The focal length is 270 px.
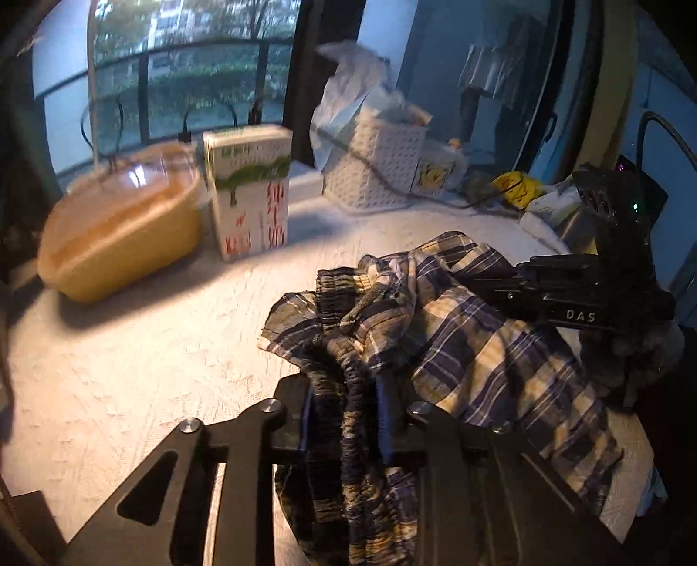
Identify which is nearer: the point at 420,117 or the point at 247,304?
the point at 247,304

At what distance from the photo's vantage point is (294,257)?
244 millimetres

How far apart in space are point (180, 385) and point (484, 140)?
6.348ft

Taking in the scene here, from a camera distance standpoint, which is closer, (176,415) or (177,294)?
(176,415)

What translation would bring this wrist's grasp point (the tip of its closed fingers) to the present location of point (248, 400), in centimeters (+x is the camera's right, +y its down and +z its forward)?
(-6.0, 3.4, 1.6)

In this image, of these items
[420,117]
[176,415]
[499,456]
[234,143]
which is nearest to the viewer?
[499,456]

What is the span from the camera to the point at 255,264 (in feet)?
0.751

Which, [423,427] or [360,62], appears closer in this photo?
[423,427]

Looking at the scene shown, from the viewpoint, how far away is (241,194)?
0.650ft

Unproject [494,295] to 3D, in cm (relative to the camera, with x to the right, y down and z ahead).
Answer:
(10.3, 0.5, 16.6)

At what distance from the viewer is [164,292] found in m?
0.186

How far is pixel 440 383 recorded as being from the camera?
0.406 ft

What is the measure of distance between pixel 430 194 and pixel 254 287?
0.962 feet

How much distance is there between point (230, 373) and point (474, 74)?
1.934 m

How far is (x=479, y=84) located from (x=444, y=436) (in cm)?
190.3

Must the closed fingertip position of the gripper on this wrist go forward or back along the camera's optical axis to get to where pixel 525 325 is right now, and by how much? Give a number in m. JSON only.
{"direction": "forward", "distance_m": 0.032}

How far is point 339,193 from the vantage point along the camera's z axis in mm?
329

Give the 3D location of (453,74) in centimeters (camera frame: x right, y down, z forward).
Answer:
(74.9, -150.1, 132.1)

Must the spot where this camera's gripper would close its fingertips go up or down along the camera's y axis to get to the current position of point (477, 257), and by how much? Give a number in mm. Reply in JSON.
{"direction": "up", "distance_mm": 58}

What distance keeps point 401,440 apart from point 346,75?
39.2 cm

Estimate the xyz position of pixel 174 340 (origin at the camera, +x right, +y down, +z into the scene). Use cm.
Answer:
(-12.3, 3.8, 16.0)

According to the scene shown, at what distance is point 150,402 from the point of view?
12.5 cm

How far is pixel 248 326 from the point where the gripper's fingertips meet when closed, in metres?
0.089

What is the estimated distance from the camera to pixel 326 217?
301 millimetres

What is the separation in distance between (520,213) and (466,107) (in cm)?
160.1

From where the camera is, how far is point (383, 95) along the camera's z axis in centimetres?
22.3

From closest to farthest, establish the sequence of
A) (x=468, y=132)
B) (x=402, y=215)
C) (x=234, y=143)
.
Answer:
(x=234, y=143) → (x=402, y=215) → (x=468, y=132)
